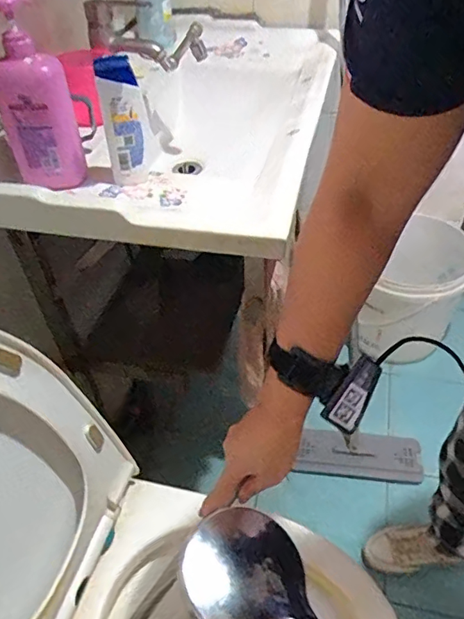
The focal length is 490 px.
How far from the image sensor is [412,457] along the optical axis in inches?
46.38

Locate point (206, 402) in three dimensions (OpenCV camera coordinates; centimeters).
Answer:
(-6.9, 25.6, 133.8)

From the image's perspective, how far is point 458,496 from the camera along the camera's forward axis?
84.9cm

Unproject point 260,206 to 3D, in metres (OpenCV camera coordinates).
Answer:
(0.040, -0.145, 0.700)

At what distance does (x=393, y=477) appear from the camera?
1.16 meters

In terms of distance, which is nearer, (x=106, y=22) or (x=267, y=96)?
(x=106, y=22)

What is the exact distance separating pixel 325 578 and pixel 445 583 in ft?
1.58

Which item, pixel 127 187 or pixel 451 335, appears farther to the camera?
pixel 451 335

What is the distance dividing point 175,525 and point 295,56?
0.99m

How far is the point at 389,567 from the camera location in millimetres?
995

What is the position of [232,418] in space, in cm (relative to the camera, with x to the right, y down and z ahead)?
(0.1, 30.6, 136.9)

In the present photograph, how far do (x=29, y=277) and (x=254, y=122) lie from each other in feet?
1.85

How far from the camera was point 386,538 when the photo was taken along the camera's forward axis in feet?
3.37

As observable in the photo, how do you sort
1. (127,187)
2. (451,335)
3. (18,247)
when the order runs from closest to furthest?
1. (127,187)
2. (18,247)
3. (451,335)

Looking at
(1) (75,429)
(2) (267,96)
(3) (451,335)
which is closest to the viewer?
(1) (75,429)

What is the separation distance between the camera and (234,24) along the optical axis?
110.6 centimetres

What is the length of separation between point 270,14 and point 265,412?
1.01m

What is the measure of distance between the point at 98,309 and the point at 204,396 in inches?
16.17

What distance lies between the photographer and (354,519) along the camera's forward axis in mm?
1114

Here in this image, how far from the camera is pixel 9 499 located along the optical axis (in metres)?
0.57

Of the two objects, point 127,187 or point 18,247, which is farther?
point 18,247

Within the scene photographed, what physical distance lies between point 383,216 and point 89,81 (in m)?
0.53

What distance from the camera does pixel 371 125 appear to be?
0.35 m
